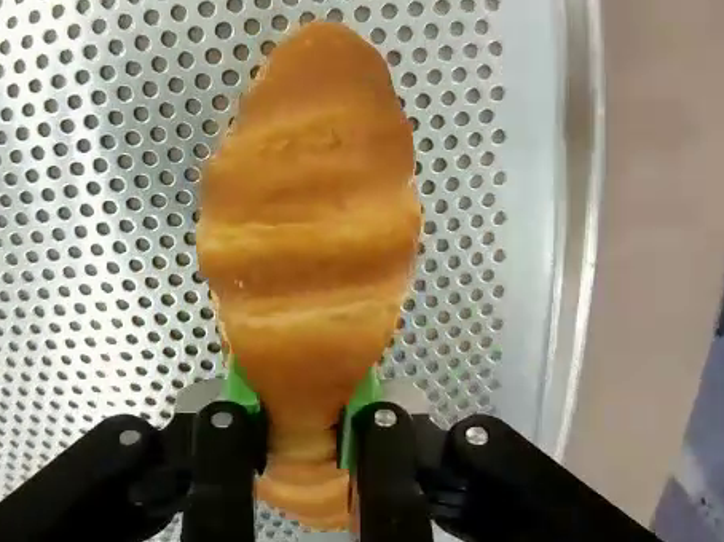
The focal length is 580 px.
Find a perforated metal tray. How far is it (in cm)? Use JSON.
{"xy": [31, 32], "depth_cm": 16.0}
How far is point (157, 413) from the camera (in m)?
0.204
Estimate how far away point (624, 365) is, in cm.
21.0
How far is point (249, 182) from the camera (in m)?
0.115
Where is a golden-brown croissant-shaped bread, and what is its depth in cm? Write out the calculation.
Position in the image: (310, 219)
Opposite edges: (199, 245), (403, 294)
Apparent span = √((403 - 199)² + (294 - 245)²) = 210 px
Physical span ≈ 4.3 cm
Depth = focal length × physical span / apparent span = 580 × 4.3 / 210 = 11.9 cm
